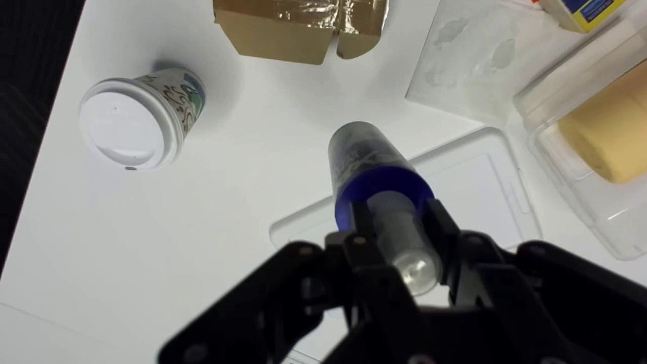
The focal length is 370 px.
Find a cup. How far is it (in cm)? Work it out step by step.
Position in the image: (140, 111)
Endpoints: (137, 78), (152, 169)
Size in pixels = √((152 − 137)² + (169 − 78)²) = 92 px
Real size ≈ 8.0 cm
Distance from the camera = focal length × real size / size in pixels = 370 × 8.0 / 92 = 32.2 cm
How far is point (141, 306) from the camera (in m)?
0.622
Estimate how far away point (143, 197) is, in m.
0.513
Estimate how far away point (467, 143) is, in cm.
44.4
